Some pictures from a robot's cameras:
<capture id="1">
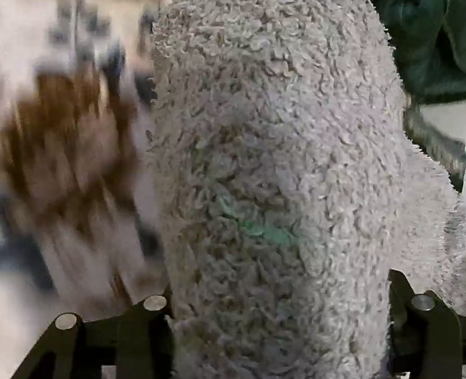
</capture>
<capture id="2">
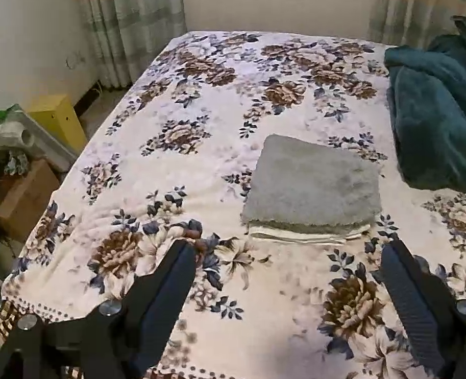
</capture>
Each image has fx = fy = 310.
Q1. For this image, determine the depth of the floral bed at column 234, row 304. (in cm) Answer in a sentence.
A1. The camera is 59.3 centimeters from the floral bed at column 234, row 304.

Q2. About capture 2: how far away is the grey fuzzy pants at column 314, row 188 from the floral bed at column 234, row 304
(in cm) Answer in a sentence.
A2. That's roughly 30.7 centimeters.

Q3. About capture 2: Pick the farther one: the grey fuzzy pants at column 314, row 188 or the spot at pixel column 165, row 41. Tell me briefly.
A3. Looks like the spot at pixel column 165, row 41.

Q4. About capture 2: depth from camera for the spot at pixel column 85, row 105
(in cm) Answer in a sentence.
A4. I'd estimate 185.9 centimeters.

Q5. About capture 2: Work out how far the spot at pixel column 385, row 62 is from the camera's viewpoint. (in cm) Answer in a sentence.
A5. Its depth is about 108.1 centimeters.

